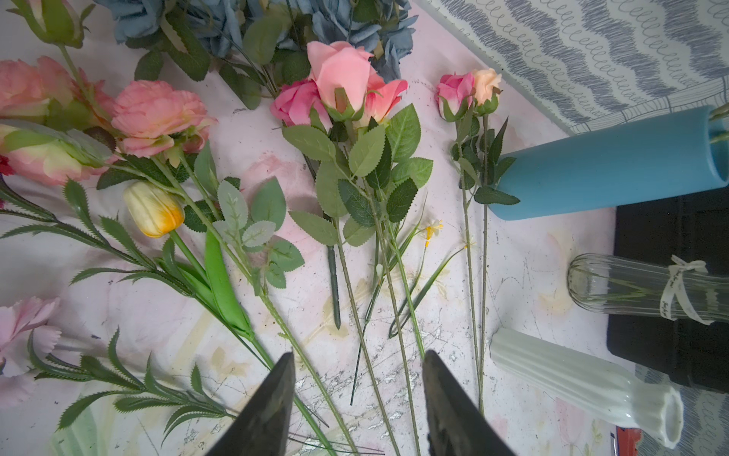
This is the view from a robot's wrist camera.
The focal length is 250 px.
Does the camera see point <551, 20> from a shorter distance than point <611, 378>?
[a] No
[b] Yes
Answer: [a] No
what is distance of point <429, 97> to the camera
[a] 0.18 m
[b] 0.37 m
Answer: [b] 0.37 m
Please report the distance between the lens and the blue-grey flowers near <347, 23>.
[a] 0.15 m
[b] 0.26 m
Answer: [b] 0.26 m
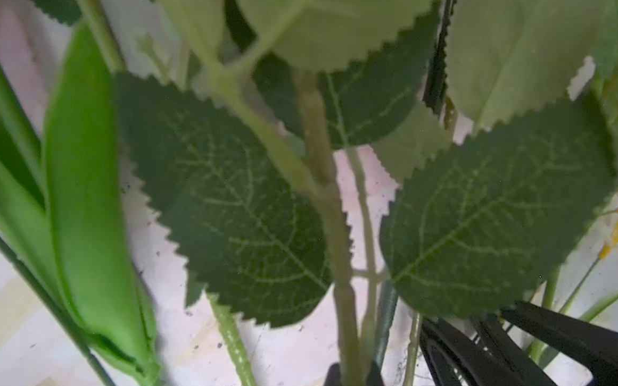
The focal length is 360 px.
Does the camera see point <140, 259> from a shorter distance than point <40, 221>?
[a] No
[b] Yes
Answer: [a] No
what is distance of point <2, 3> to the camera
[a] 0.04 m
[b] 0.07 m
[c] 0.03 m
[d] 0.11 m
Answer: [d] 0.11 m
Please report the distance between the lens and point <485, 361>.
[a] 0.22 m
[b] 0.07 m
[c] 0.13 m
Answer: [c] 0.13 m
